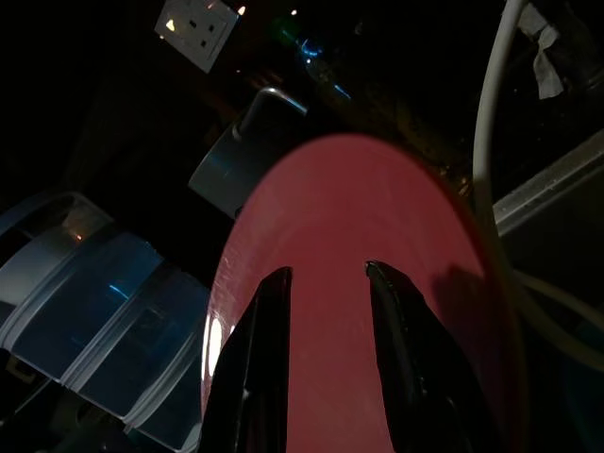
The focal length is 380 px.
**Question:** Tell me the distance from the viewpoint to the white wall socket at x=195, y=22. Tell me briefly.
**Answer:** 452 millimetres, roughly.

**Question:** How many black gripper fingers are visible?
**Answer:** Two fingers

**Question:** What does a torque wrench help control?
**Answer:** How tightly a bolt is turned

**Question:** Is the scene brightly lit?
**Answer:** No, the scene is mostly dark.

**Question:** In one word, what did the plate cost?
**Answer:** Unknown

